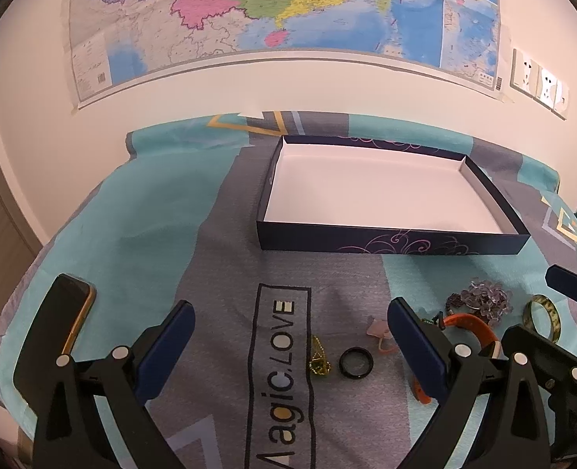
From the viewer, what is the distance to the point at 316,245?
196 millimetres

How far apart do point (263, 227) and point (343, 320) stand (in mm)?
93

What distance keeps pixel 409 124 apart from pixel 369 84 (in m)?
0.097

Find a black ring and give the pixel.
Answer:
(356, 363)

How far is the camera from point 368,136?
1.184 feet

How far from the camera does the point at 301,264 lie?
19.3 centimetres

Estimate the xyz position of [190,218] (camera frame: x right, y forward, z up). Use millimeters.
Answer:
(-102, 237, 17)

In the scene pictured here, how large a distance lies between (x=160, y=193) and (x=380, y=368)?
30.3cm

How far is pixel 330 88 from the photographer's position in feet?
1.099

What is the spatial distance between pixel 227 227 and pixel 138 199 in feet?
0.499

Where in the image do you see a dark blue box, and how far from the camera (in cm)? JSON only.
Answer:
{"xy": [389, 240], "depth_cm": 18.5}

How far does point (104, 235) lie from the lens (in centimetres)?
22.1

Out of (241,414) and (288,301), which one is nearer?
(241,414)

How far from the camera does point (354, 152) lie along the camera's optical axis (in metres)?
0.314

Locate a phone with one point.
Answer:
[75,321]

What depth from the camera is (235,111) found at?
0.373 m

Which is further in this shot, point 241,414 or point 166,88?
point 166,88

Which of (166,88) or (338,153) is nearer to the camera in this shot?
(338,153)

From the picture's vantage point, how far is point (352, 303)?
0.167 metres

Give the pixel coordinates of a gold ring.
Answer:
(319,360)

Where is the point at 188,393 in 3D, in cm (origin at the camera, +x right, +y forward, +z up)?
(-6.4, 11.7, -10.1)
